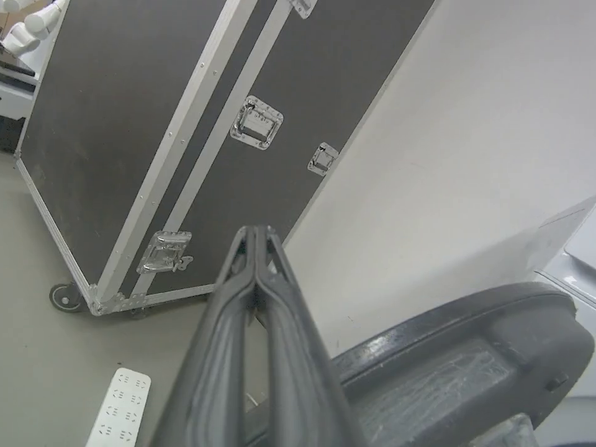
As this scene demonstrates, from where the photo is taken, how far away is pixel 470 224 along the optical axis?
98.9 cm

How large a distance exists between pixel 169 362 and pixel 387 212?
0.873 meters

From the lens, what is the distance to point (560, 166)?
2.900 ft

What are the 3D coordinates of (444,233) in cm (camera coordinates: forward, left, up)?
(102.3, -46.0, -3.1)

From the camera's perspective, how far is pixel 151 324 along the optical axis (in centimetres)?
96.6

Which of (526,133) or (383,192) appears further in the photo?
(383,192)

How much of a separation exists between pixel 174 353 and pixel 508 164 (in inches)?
45.74

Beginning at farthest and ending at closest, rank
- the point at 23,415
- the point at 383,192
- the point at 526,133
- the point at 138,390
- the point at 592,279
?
the point at 383,192 → the point at 526,133 → the point at 138,390 → the point at 23,415 → the point at 592,279

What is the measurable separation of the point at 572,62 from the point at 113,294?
1.401 meters

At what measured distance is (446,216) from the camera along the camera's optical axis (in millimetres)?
1025

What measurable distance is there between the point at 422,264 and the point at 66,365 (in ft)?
3.503

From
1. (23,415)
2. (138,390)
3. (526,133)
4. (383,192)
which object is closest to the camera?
(23,415)

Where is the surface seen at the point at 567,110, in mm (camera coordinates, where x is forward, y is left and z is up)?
(888, -743, 314)

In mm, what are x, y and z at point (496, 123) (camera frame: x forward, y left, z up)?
(977, -604, 306)

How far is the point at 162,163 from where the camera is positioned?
63.6 cm

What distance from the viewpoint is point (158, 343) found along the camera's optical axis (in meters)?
0.918

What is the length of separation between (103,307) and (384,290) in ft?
2.883

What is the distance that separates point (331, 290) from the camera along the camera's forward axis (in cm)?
120.6

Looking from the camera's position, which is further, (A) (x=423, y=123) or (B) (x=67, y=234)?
(A) (x=423, y=123)

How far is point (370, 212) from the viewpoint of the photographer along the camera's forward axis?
1.152 metres

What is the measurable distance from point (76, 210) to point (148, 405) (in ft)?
1.875

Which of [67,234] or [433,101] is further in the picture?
[433,101]

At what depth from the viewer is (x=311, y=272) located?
4.122 feet
